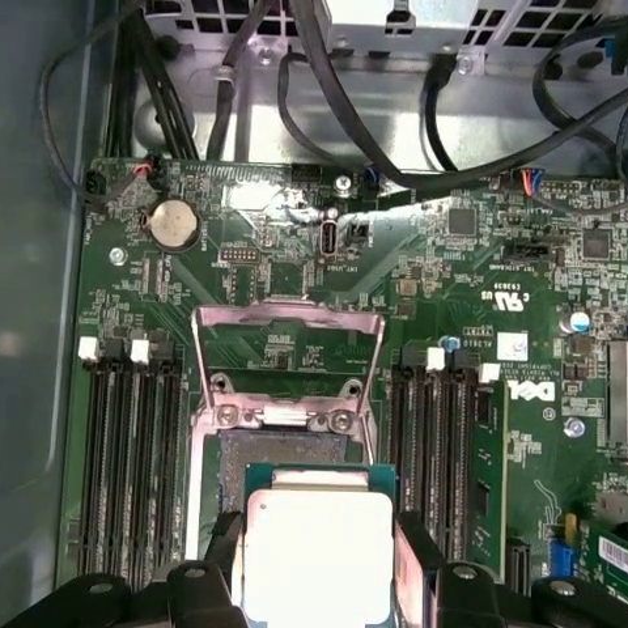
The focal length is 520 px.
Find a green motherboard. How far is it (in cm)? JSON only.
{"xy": [435, 313], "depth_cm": 22.0}
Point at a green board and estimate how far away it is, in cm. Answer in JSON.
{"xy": [483, 271], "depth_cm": 22.1}
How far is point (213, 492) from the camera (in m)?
0.212
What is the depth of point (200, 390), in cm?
21.5
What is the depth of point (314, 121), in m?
0.241
